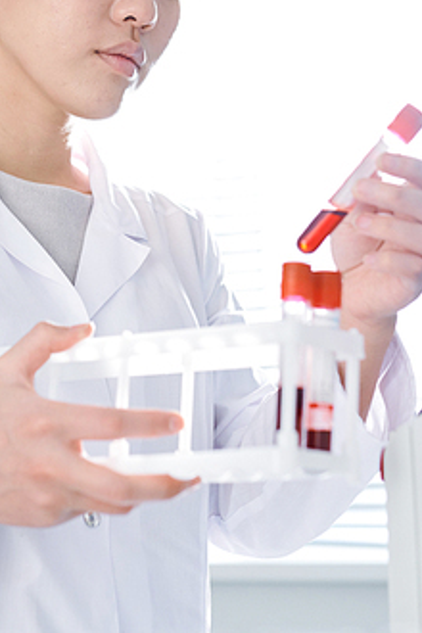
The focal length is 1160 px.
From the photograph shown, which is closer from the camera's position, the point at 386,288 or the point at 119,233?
the point at 386,288

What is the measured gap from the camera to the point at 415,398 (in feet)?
3.12

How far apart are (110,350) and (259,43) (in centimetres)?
167

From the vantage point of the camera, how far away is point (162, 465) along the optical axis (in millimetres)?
576

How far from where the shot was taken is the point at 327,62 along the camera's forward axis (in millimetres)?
2119

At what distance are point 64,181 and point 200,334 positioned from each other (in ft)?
2.03

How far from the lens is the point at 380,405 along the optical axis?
0.93 metres

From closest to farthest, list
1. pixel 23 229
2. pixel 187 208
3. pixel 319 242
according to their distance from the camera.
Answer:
pixel 319 242 → pixel 23 229 → pixel 187 208

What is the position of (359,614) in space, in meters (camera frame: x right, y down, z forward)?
(0.23, 0.47, 1.94)

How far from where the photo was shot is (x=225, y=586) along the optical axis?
2076 mm

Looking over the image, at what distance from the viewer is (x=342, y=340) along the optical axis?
1.97 feet

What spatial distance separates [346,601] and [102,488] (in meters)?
1.44

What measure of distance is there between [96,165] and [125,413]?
0.64 m

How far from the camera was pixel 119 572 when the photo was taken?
0.95 metres

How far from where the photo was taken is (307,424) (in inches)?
23.6

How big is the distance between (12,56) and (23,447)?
1.90 feet

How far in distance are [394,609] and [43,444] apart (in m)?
0.21

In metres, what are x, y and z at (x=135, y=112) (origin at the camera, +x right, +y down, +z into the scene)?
(-0.15, -0.40, 2.24)

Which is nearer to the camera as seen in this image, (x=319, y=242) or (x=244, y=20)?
(x=319, y=242)

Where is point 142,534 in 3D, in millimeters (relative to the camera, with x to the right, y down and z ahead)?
(-57, 178, 987)

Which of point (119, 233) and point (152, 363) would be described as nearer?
point (152, 363)

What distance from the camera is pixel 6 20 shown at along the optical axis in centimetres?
108

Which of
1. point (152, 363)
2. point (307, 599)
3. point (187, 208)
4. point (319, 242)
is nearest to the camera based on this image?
point (152, 363)
